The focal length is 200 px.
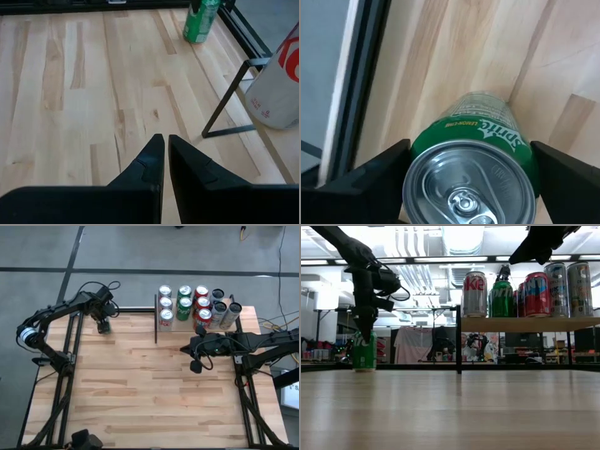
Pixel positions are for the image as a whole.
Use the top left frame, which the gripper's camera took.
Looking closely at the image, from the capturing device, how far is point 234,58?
509 millimetres

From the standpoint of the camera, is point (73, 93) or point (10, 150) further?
point (73, 93)

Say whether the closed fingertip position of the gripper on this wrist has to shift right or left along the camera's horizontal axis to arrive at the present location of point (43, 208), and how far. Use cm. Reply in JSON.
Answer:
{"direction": "left", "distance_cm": 3.0}

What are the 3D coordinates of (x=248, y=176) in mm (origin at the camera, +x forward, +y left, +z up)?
(340, -168, -109)

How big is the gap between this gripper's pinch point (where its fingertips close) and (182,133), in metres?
0.272

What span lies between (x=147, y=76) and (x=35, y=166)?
27.4 centimetres

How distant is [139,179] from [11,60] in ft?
1.652

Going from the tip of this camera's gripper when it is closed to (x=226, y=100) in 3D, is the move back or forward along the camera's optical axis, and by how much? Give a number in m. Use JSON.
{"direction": "forward", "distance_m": 0.170}

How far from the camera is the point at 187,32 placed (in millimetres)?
518

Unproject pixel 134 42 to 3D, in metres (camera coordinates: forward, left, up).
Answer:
(0.512, 0.037, 0.176)

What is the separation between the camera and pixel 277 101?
189 mm

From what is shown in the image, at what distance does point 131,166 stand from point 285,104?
0.176m

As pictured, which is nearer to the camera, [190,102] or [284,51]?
[284,51]

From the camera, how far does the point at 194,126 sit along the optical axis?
38.6 cm

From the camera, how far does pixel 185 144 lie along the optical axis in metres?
0.090

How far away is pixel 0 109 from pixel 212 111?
40.4 centimetres

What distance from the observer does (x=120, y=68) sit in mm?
457

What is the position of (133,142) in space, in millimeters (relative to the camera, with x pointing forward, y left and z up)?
(359, 28, -53)

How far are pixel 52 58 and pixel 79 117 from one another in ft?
0.587

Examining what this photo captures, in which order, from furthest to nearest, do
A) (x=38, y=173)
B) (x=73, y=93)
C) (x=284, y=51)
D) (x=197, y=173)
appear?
(x=73, y=93) → (x=38, y=173) → (x=284, y=51) → (x=197, y=173)

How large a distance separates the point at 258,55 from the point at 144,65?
0.288m

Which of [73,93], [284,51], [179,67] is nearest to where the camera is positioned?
[284,51]

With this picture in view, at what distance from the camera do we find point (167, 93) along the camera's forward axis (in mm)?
426

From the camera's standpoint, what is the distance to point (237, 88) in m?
0.257

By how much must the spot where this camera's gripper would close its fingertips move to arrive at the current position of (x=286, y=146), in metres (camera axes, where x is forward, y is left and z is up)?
(0.102, -0.134, -0.019)

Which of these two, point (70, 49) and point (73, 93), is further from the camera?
point (70, 49)

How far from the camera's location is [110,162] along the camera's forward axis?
1.100 ft
